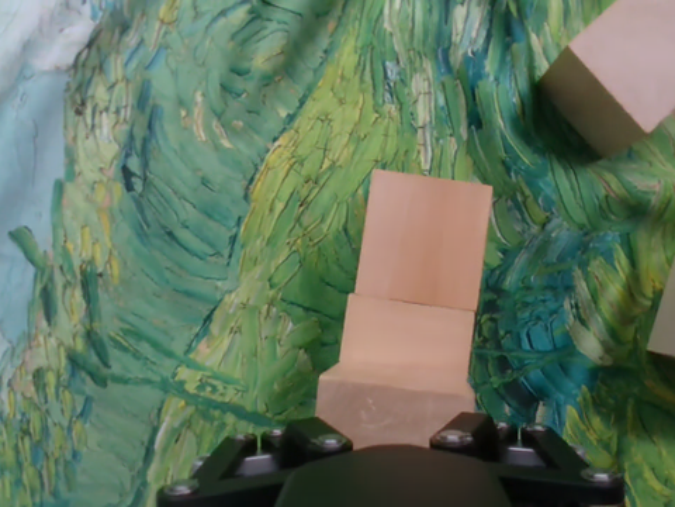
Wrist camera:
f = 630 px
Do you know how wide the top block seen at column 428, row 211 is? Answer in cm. 5.7 centimeters
